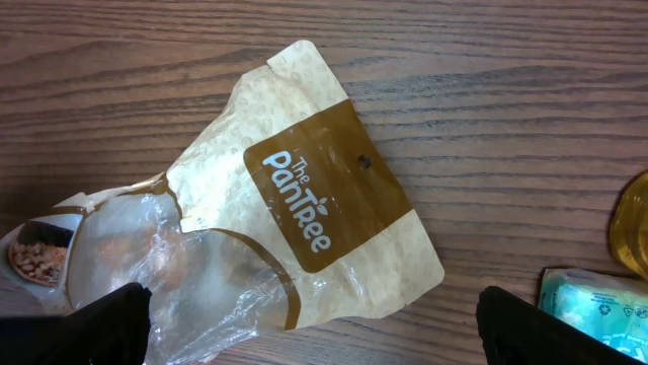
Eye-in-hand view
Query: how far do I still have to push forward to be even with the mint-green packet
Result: 1.8 in
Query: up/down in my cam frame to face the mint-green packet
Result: down
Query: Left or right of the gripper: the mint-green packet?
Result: right
